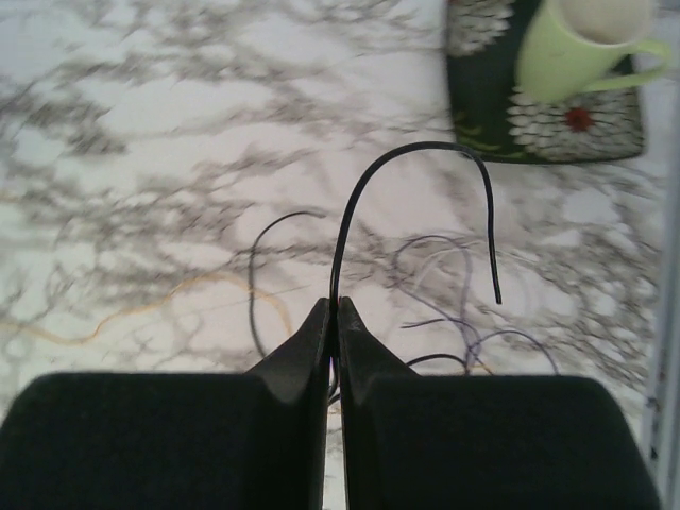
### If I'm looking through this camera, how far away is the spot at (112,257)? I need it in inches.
16.4 inches

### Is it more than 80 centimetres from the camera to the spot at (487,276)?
nope

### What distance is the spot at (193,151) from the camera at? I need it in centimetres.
43.8 centimetres

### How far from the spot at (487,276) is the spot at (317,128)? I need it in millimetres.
232 millimetres

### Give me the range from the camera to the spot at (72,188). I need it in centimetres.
43.1 centimetres

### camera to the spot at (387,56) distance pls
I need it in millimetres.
458 millimetres

